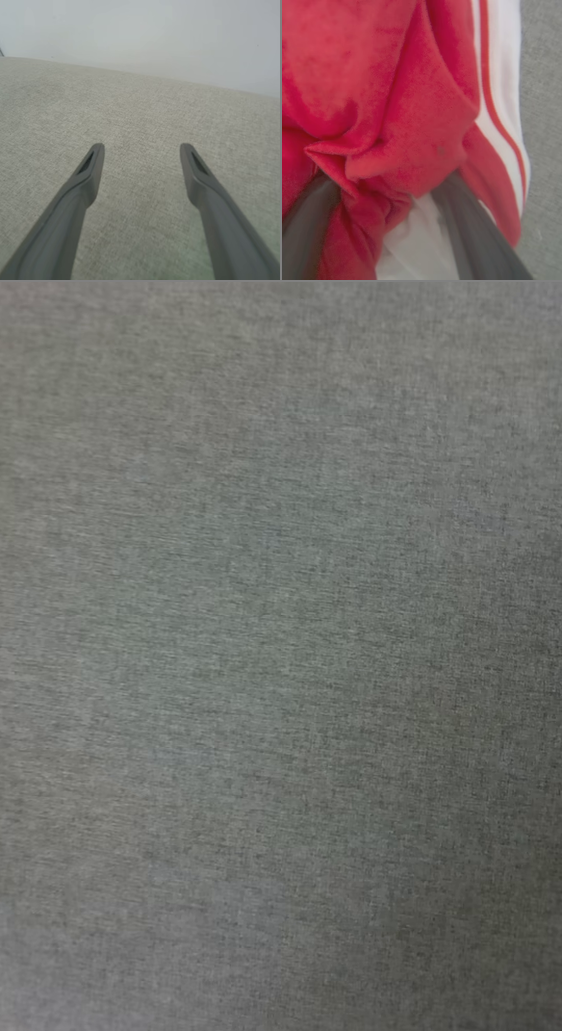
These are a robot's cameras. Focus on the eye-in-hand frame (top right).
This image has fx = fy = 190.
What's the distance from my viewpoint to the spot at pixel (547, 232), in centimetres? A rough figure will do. It's about 12 centimetres away.
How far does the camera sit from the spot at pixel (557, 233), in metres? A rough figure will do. Estimated at 0.12 metres.
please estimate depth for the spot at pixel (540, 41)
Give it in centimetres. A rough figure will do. It's about 12 centimetres away.
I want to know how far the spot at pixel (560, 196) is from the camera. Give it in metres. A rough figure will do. Approximately 0.12 metres.
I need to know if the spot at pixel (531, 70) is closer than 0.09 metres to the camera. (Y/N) N.
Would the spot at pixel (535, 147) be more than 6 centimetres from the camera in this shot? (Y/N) Y.
